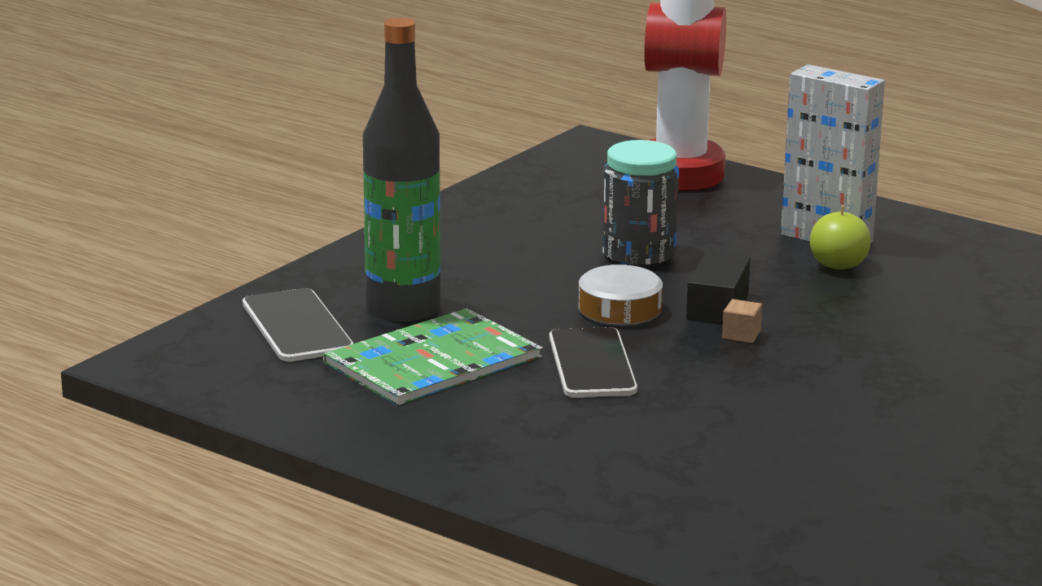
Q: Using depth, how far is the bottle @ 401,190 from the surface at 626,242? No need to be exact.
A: My estimate is 1 foot.
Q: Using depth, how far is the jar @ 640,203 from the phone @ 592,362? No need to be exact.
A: My estimate is 1 foot.
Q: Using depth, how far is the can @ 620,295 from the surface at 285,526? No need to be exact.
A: My estimate is 4 feet.
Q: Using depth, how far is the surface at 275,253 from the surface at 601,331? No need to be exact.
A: My estimate is 6 feet.
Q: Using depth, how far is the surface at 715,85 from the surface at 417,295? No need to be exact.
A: My estimate is 9 feet.
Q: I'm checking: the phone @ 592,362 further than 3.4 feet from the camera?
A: Yep.
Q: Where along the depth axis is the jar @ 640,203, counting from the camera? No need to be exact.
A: It's roughly 8 feet from the lens.
